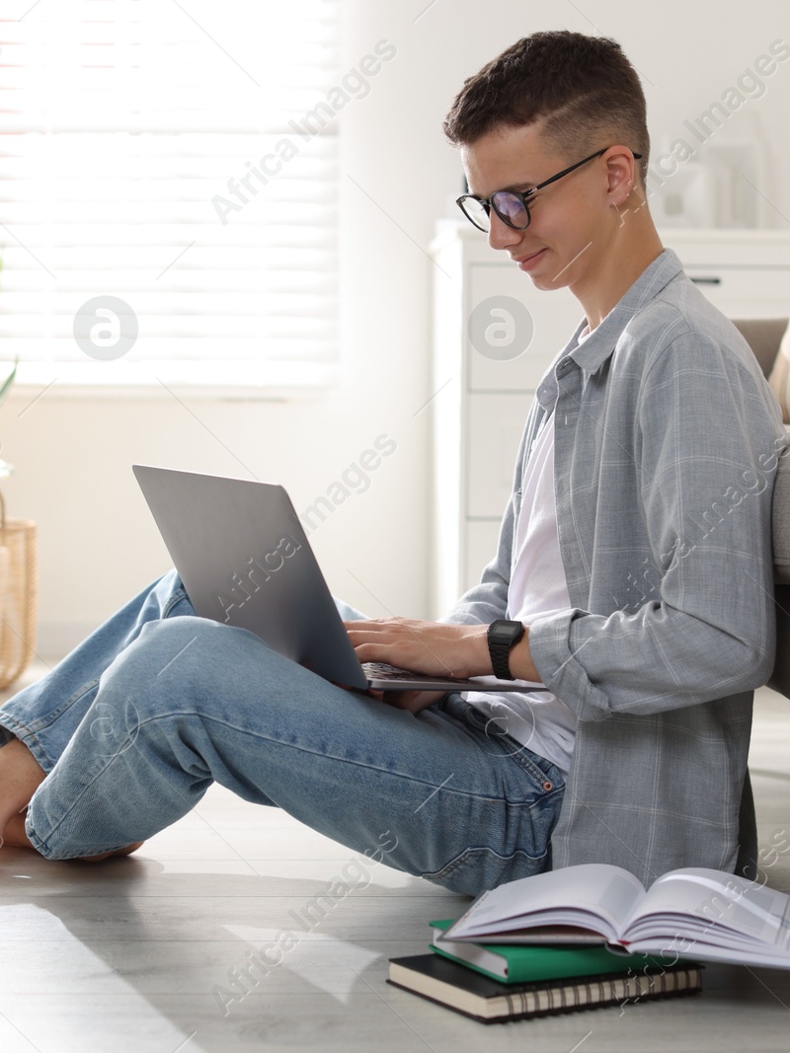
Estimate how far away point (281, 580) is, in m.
1.320
